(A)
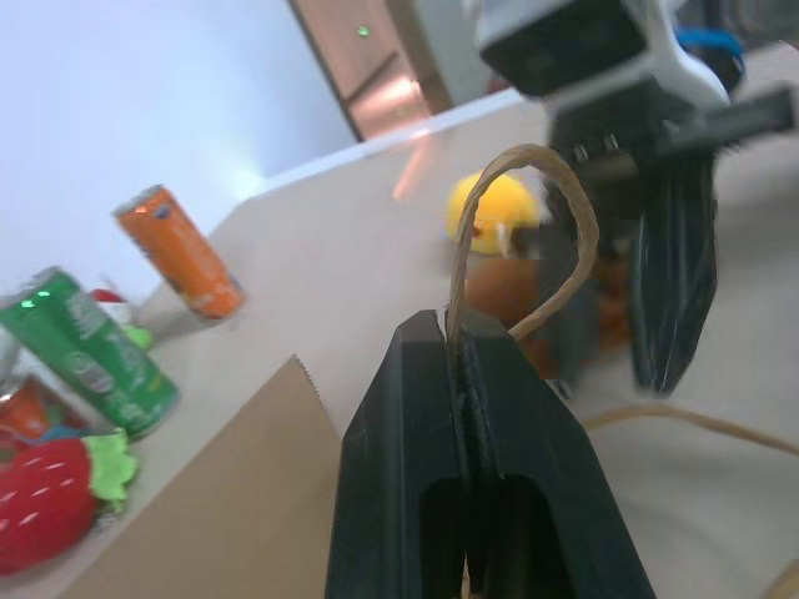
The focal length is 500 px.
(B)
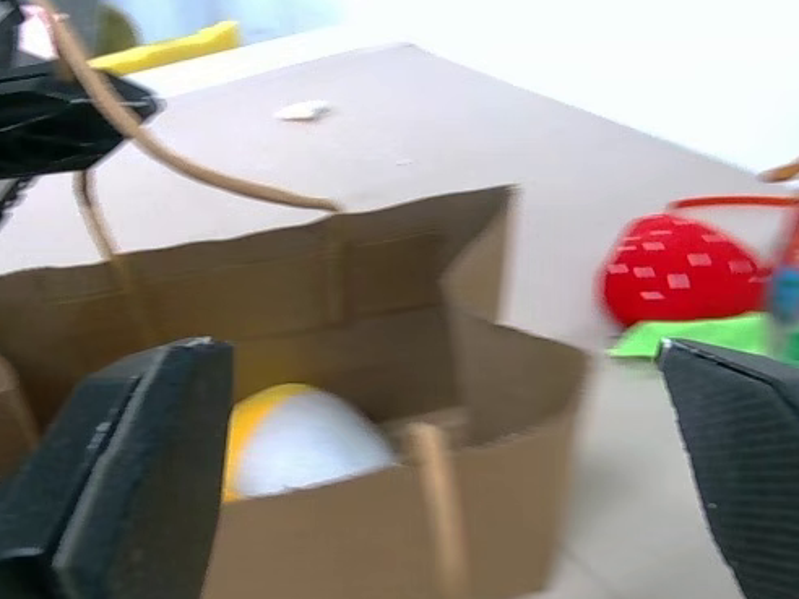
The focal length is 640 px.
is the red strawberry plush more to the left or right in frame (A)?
Left.
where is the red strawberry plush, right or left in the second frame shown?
Right.
